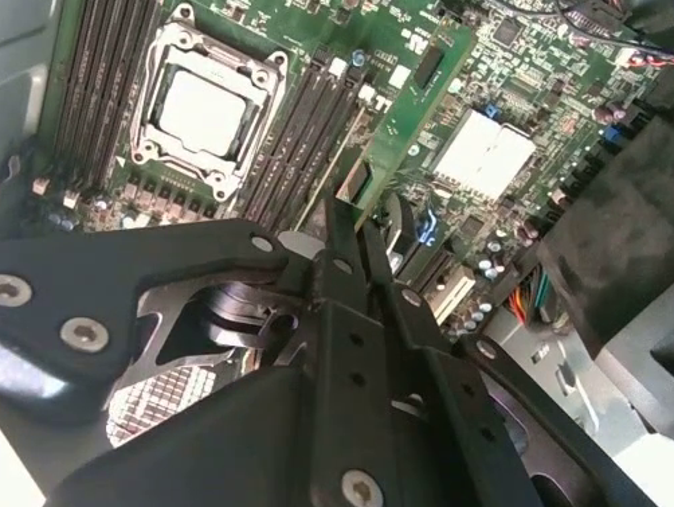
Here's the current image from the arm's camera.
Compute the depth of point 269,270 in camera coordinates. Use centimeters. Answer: Approximately 11.7 centimeters.
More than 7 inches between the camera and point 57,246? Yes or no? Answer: No.
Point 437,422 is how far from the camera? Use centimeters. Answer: 9.2 centimeters from the camera.
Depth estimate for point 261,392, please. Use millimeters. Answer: The depth is 83 millimeters.
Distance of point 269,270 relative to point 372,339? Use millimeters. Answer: approx 31 millimeters
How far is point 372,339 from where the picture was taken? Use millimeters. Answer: Point 372,339 sits about 99 millimeters away.
